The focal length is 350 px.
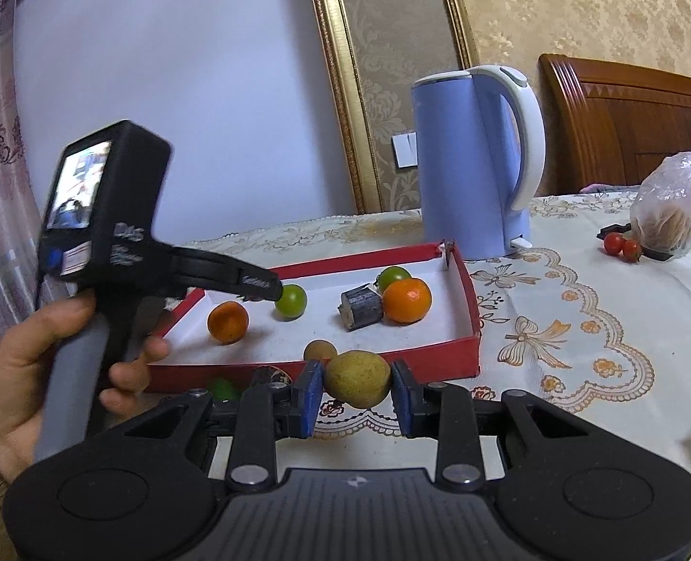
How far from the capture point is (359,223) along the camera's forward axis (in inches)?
26.46

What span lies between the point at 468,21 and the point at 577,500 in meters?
1.077

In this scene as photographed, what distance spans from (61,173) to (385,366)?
0.652ft

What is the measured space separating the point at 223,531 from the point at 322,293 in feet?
1.226

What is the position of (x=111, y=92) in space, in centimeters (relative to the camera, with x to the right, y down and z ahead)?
(-80.0, -63.7, 91.1)

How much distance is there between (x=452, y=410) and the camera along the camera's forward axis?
3.20 inches

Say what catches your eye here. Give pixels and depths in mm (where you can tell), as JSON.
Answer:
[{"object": "tan round fruit", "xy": [358, 380], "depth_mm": 127}, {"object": "small tan fruit", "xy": [319, 351]}, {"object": "blue kettle", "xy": [471, 163], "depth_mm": 382}, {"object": "plastic bag", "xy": [673, 207]}, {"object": "green tomato", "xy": [291, 300]}]

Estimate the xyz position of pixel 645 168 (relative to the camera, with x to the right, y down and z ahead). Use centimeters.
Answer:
(96.0, -36.2, 81.6)

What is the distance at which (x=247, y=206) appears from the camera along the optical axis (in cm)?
106.7

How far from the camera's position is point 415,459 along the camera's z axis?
18.8 cm

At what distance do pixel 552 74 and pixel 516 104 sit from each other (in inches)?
30.78

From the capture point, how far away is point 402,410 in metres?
0.103

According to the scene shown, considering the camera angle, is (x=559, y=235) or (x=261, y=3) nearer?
(x=559, y=235)

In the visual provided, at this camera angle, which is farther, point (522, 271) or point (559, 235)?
point (559, 235)

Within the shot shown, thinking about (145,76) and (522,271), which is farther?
(145,76)

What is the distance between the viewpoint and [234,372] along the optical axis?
0.259 m

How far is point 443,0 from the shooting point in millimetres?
748

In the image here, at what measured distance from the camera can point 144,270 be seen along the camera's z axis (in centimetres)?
14.9
